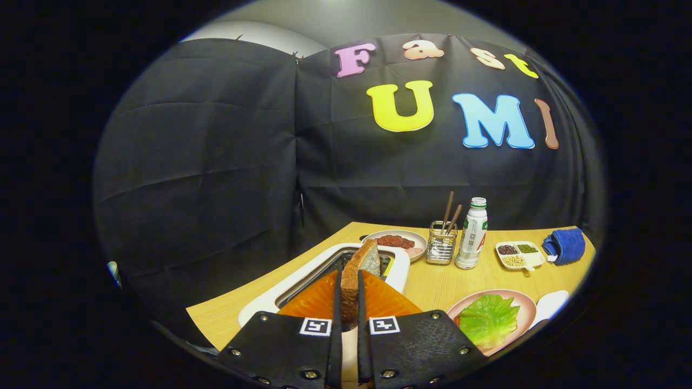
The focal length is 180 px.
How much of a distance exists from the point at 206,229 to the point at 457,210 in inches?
35.74

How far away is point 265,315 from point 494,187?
84.4 cm

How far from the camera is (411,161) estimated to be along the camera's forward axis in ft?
2.424

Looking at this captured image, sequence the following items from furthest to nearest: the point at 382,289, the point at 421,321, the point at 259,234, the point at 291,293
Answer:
the point at 259,234, the point at 291,293, the point at 382,289, the point at 421,321

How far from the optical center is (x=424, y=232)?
0.661 m

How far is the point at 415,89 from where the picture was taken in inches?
25.86

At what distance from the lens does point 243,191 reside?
717mm

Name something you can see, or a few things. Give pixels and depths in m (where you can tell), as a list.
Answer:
- bread slice (363, 262)
- square black-and-white marker (315, 326): 0.061 m

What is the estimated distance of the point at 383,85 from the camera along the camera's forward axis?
0.723 meters

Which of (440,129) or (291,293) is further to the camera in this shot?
(440,129)

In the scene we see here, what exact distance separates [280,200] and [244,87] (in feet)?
2.476

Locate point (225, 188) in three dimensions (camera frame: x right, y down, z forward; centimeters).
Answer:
(-54.9, -6.7, 63.3)

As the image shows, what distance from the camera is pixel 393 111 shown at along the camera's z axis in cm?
73.4

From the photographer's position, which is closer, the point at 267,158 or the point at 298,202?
the point at 267,158

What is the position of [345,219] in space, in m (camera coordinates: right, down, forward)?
(-0.032, 0.108, 0.946)

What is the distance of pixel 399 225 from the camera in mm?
810

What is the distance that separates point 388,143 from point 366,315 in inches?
31.94

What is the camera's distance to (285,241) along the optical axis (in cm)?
97.4
